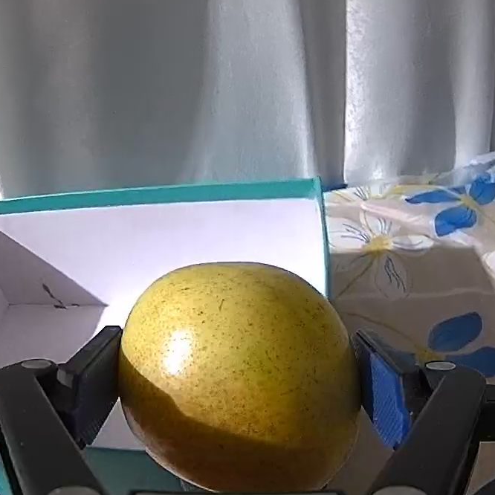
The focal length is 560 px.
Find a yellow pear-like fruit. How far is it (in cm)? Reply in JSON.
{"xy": [238, 386], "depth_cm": 10.3}
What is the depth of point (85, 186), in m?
0.53
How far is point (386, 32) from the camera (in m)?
0.46
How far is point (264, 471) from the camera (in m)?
0.10
